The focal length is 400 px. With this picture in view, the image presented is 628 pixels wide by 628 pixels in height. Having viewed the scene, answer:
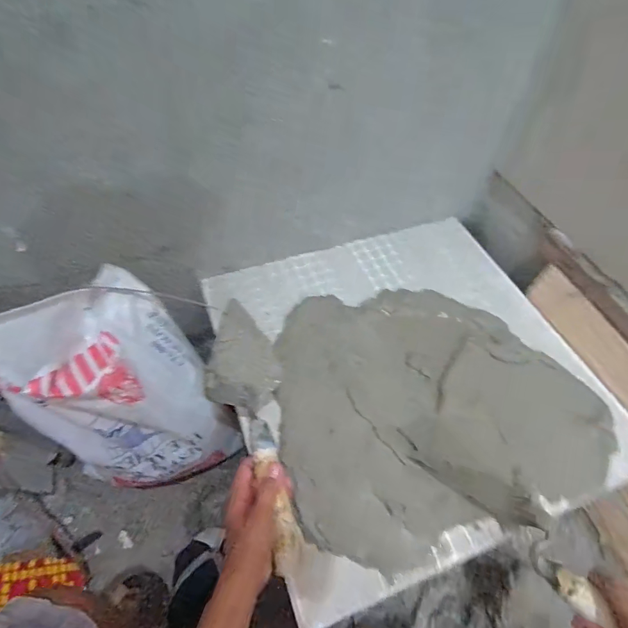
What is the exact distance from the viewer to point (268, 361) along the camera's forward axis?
24.31 inches

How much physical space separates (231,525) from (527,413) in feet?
1.57

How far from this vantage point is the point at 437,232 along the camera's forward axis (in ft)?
3.02

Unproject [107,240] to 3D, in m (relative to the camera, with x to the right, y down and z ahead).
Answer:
(-0.349, -0.124, 0.681)

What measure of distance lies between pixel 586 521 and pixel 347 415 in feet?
1.77

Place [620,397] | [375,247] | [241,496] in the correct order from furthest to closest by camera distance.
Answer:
1. [375,247]
2. [620,397]
3. [241,496]

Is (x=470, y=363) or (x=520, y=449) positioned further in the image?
(x=470, y=363)

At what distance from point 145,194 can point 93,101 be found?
164 millimetres

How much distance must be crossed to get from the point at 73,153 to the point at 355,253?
1.761ft

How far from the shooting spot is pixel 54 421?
57.0cm

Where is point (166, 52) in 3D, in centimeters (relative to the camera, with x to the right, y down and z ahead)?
(-21.0, -37.2, 57.1)

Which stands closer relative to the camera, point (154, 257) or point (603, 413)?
point (603, 413)

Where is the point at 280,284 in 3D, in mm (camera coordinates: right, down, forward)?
(-68, -59, 815)

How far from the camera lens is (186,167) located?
69.3cm

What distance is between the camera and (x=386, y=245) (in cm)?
88.8

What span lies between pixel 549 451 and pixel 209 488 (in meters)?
0.61

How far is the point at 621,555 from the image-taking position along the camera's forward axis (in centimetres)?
72.5

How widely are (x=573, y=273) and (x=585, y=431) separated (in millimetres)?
280

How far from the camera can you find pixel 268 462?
50.0 centimetres

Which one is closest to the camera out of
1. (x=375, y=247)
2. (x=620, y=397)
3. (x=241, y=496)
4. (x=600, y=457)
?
(x=241, y=496)

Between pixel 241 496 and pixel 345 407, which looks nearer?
pixel 241 496

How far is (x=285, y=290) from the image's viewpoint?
0.81 meters

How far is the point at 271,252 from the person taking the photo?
35.14 inches
